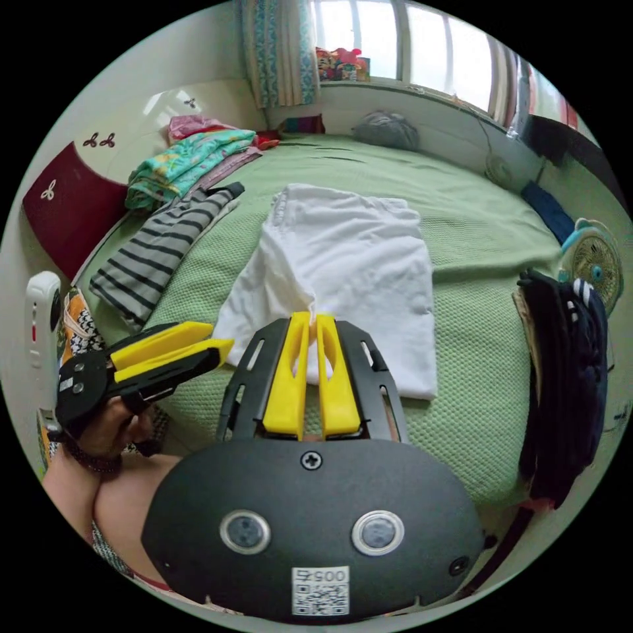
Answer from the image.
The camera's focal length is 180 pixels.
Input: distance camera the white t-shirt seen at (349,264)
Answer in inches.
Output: 9.9
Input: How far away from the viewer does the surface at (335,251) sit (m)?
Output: 0.268
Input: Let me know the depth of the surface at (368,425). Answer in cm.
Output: 5.9
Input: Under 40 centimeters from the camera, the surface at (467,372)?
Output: yes
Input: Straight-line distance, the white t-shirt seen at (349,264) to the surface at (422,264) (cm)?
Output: 11.1
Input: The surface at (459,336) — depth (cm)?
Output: 21.3
